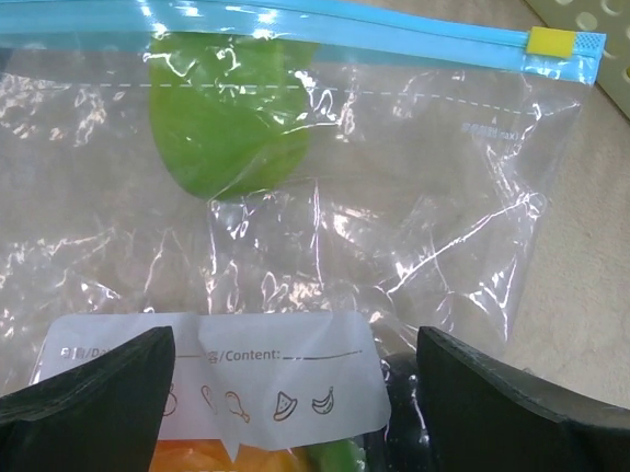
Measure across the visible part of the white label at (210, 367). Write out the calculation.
Physical size ≈ 3.7 cm
Endpoints: (210, 315), (211, 438)
Size in pixels = √((211 - 210)² + (438 - 315)²) = 123 px
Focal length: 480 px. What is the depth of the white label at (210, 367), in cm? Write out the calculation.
Depth = focal length × physical size / size in pixels = 480 × 3.7 / 123 = 14.4 cm
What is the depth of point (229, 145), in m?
0.140
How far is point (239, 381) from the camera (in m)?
0.143
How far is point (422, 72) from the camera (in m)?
0.204
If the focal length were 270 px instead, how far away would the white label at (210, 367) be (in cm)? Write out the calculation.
Depth = focal length × physical size / size in pixels = 270 × 3.7 / 123 = 8.1 cm
